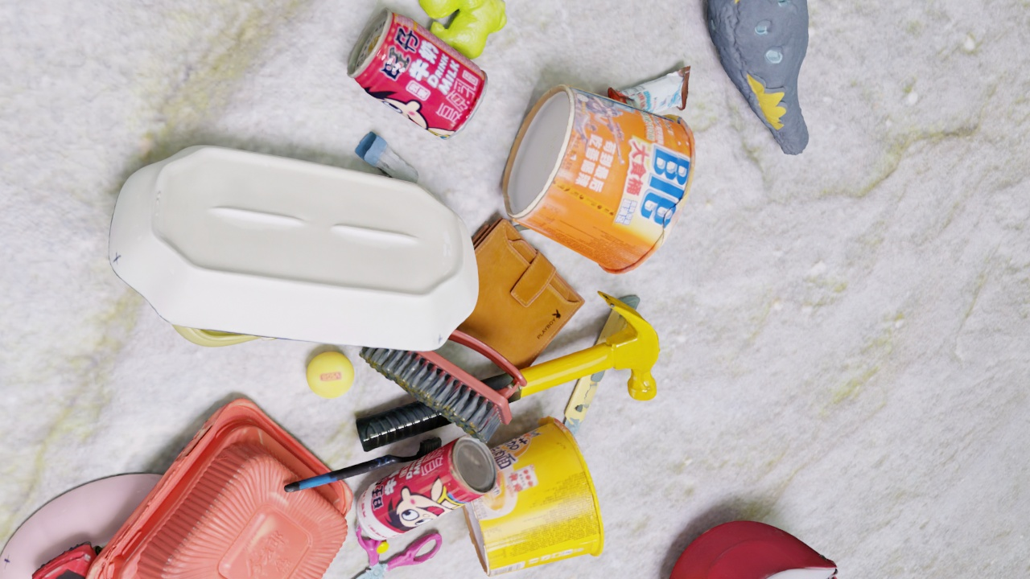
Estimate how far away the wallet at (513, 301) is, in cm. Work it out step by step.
Edge pixels: (472, 237), (568, 320)
True span parallel to the image plane: about 12.0 cm
Span in pixels = sqrt((568 - 472)^2 + (320 - 237)^2) = 127 px
Focal length: about 740 px
Distance = focal length * true span / span in pixels = 740 * 12.0 / 127 = 69.9 cm
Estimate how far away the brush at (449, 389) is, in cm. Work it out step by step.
Edge pixels: (356, 421), (510, 410)
True span parallel to the image plane: about 13.2 cm
Span in pixels = sqrt((510 - 356)^2 + (421 - 410)^2) = 154 px
Distance = focal length * true span / span in pixels = 740 * 13.2 / 154 = 63.4 cm
